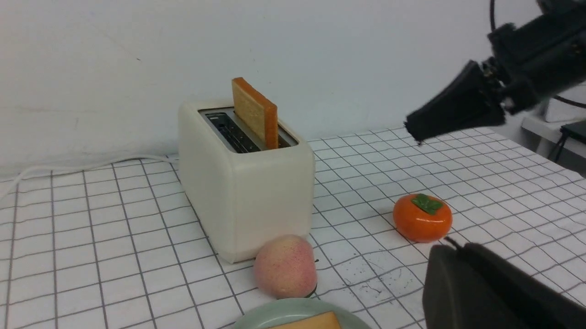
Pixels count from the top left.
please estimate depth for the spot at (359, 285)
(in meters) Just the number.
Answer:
0.549
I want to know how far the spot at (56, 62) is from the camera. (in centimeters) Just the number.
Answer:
65.5
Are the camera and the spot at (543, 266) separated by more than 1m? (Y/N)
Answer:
N
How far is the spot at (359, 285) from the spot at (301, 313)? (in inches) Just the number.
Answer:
4.0
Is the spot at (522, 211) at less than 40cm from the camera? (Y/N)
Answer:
N
